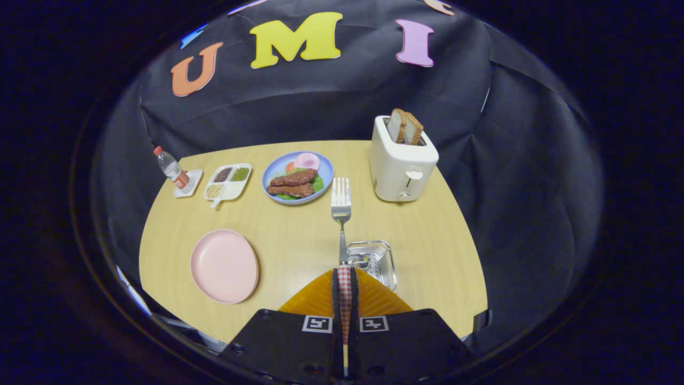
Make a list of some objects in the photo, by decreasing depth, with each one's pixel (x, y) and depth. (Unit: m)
1. blue plate: [326, 170]; 0.490 m
2. brown meat piece: [297, 178]; 0.433 m
3. white divided dish: [230, 190]; 0.432 m
4. brown meat piece: [302, 191]; 0.412 m
5. white toaster: [399, 172]; 0.343 m
6. bread slice: [397, 123]; 0.339 m
7. bread slice: [413, 130]; 0.319 m
8. metal tray: [374, 258]; 0.315 m
9. pink plate: [224, 268]; 0.288 m

